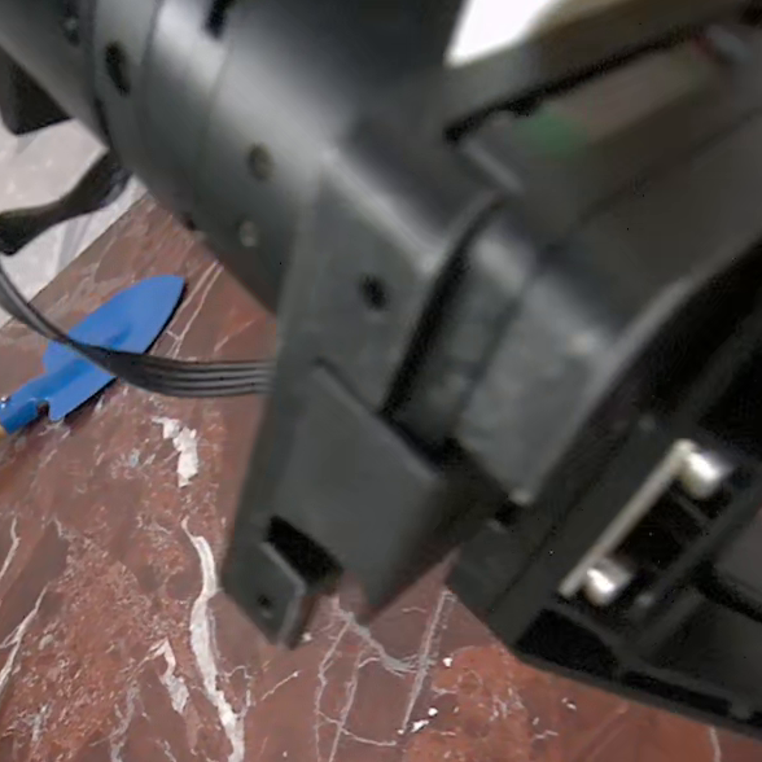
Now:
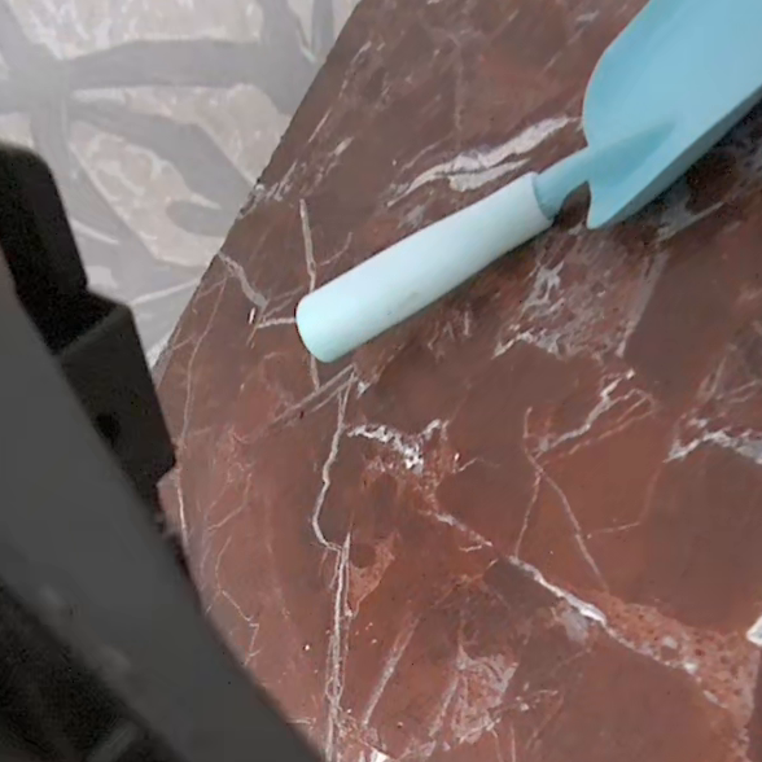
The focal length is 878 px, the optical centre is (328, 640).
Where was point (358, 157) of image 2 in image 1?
out of view
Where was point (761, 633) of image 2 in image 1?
out of view
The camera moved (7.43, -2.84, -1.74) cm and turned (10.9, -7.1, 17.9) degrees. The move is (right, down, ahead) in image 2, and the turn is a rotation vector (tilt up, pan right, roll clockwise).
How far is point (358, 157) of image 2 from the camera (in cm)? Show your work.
Same point in image 1: out of view, so can't triangulate
Depth: about 43.2 cm
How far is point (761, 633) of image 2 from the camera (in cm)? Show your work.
Same point in image 1: out of view, so can't triangulate
Depth: about 19.5 cm
